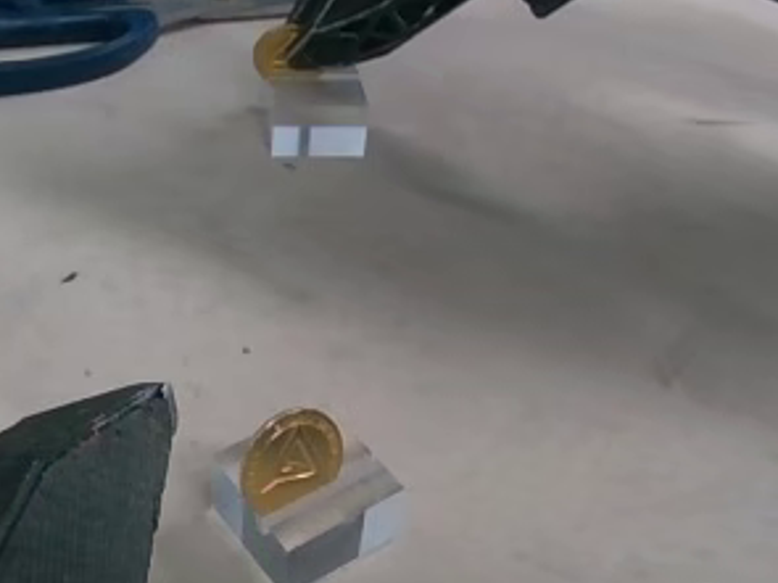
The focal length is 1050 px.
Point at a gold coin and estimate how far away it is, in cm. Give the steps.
Position in the image: (294, 460)
Edge pixels: (240, 481), (339, 431)
Apparent span = sqrt((339 - 240)^2 + (481 - 431)^2) = 111 px
True span ≈ 2.2 cm
Depth = focal length * true span / apparent span = 1050 * 2.2 / 111 = 20.8 cm
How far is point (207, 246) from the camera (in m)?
0.286
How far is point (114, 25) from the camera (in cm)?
35.1
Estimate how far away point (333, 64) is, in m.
0.321
